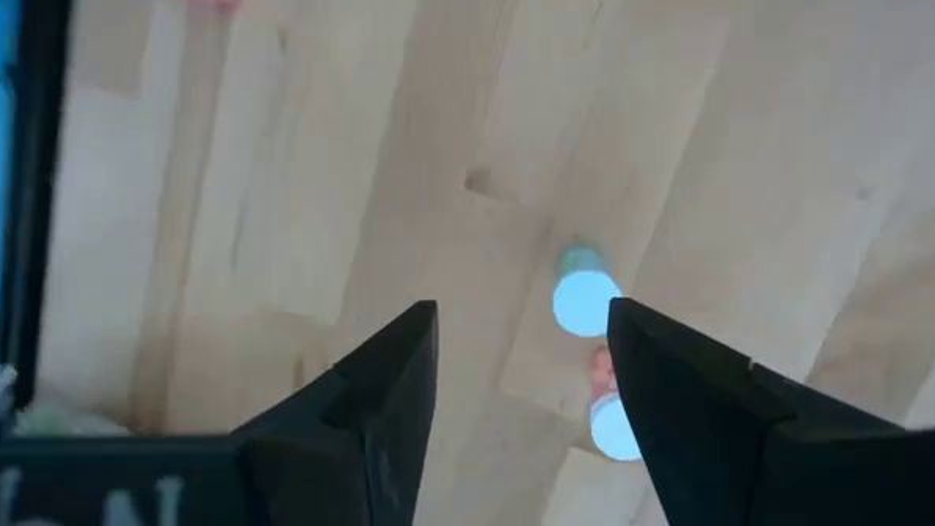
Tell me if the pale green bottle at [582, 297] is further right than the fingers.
Yes.

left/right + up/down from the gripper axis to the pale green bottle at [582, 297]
3.0 centimetres to the right and 3.4 centimetres down.

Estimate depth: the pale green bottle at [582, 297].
Approximately 19.6 centimetres.

